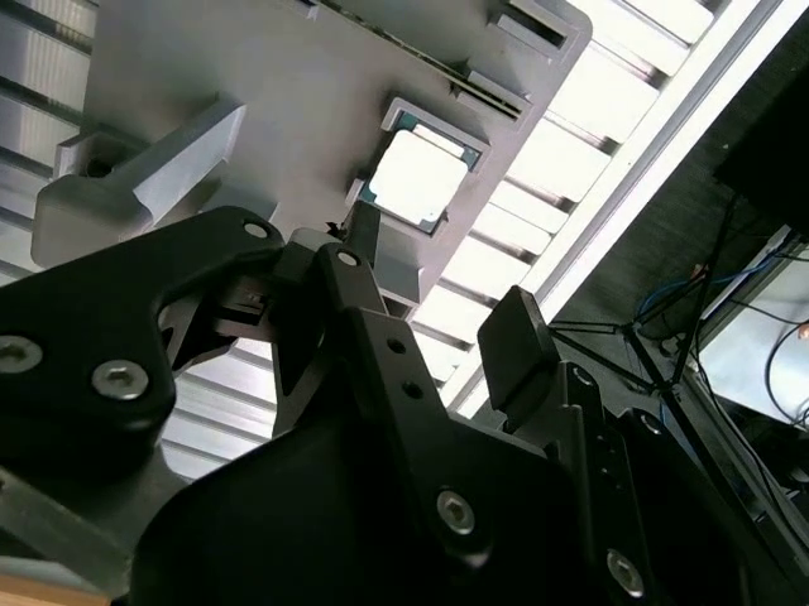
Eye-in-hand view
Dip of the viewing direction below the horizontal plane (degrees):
56
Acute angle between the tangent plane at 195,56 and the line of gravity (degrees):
89
